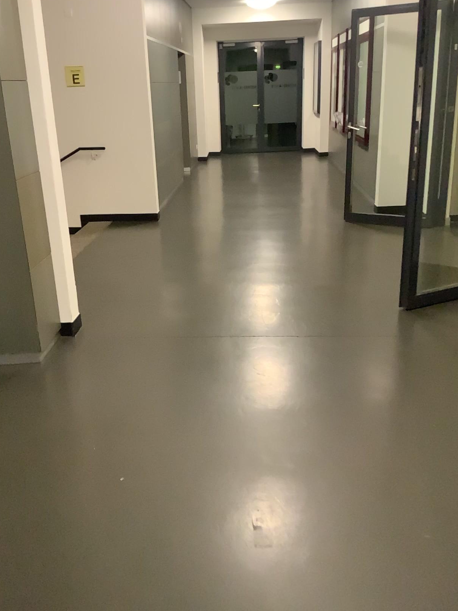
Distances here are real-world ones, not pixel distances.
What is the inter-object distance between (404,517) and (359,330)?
172 cm

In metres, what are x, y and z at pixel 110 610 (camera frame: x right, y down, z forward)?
(-0.36, 0.93, 1.87)

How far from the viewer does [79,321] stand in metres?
4.08

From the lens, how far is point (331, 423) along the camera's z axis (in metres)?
2.84

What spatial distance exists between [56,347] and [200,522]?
1.87 meters

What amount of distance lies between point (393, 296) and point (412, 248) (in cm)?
42

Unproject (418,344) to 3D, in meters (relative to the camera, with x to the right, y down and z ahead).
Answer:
(1.13, 0.23, 3.62)

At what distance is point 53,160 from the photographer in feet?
11.9

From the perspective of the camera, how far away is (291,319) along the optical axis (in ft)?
13.3

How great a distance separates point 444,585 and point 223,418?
4.08 ft

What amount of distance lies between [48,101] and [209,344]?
1.75 m

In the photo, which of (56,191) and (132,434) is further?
(56,191)

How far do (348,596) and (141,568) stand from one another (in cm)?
67

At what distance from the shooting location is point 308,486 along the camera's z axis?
7.91 ft

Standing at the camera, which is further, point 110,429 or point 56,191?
point 56,191

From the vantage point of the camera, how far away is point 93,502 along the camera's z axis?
7.72ft

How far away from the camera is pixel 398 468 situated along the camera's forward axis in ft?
8.22

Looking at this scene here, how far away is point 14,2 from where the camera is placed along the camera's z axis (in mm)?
3047

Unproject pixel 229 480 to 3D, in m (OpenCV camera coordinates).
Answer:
(0.00, 0.71, 2.46)

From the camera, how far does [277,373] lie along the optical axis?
3.34m
